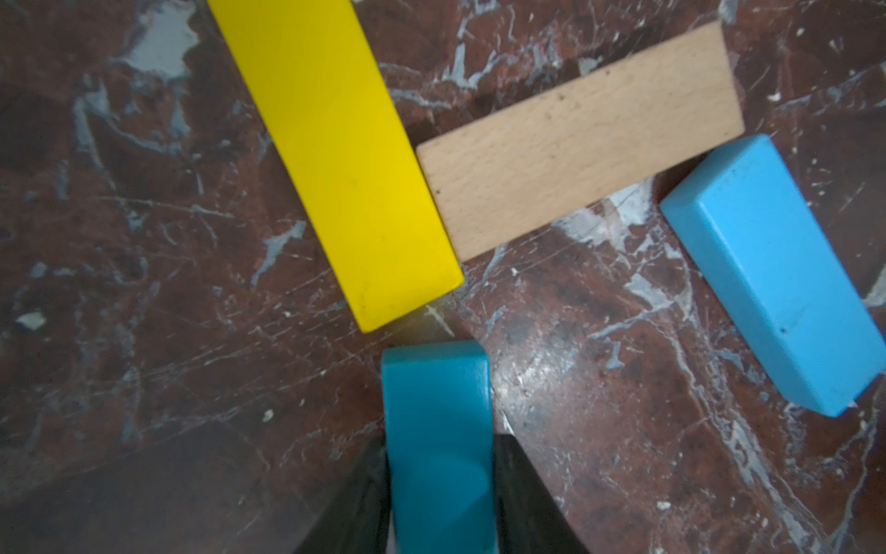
Input: With respect to the gripper, is the plain tan wooden block at column 536, row 160 located on the left or on the right?
Output: right
Input: With respect to the gripper, is the long yellow block at column 306, row 62 located on the left or on the right?
Output: left
Input: Seen from my wrist camera, is the blue block at column 435, row 377 above or below my line, and how far (mm)?
Output: up by 28
Input: Looking down the gripper's axis, how far ahead of the tips is the plain tan wooden block at column 536, row 160 (mm)?
Output: 24
Input: Estimate how much forward motion is left before the fingertips draw level with the long yellow block at column 306, row 62. Measure in mm.
Output: 24
Input: Up or down, and how much, to bring the fingers in line with the plain tan wooden block at column 536, row 160 in the wrist camera picture (mm)?
Output: up by 77
